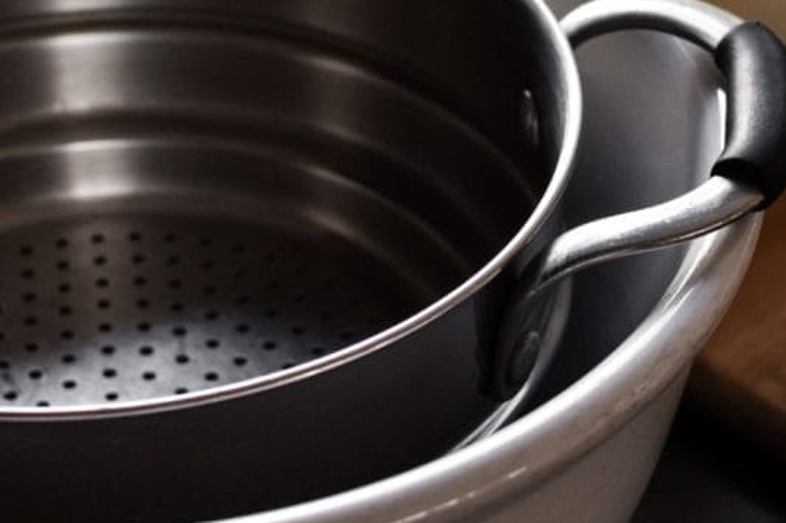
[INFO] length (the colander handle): 13 cm
